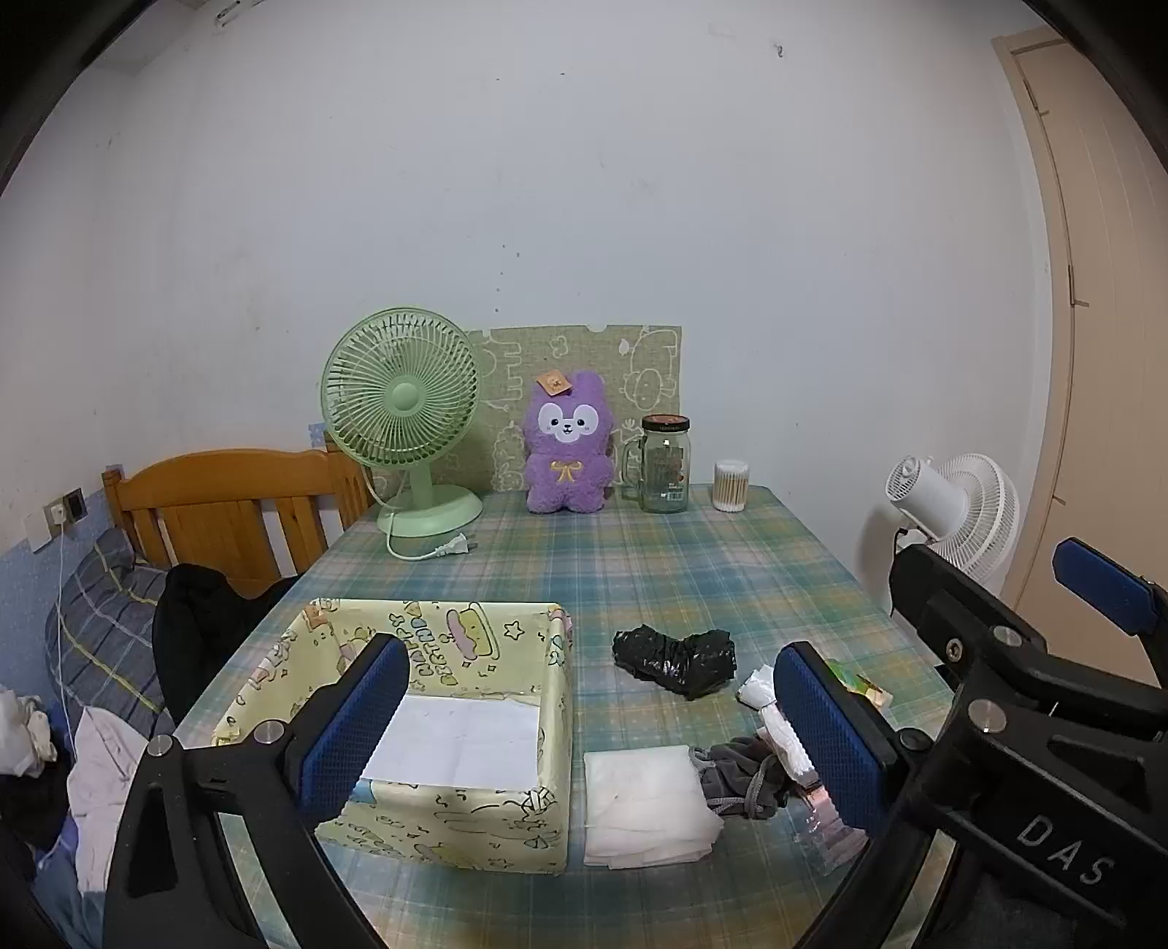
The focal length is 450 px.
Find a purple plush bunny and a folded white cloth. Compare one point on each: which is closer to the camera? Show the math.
Purple plush bunny: pixel (568, 444), depth: about 65.9 cm
Folded white cloth: pixel (647, 807), depth: about 21.5 cm
Compare the depths: 21.5 < 65.9
Answer: folded white cloth
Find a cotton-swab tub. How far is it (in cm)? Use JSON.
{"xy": [730, 485], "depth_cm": 66.5}
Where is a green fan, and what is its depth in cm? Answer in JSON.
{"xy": [404, 423], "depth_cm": 52.4}
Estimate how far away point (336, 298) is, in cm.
63.6
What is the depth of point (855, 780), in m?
0.063
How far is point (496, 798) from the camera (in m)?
0.158
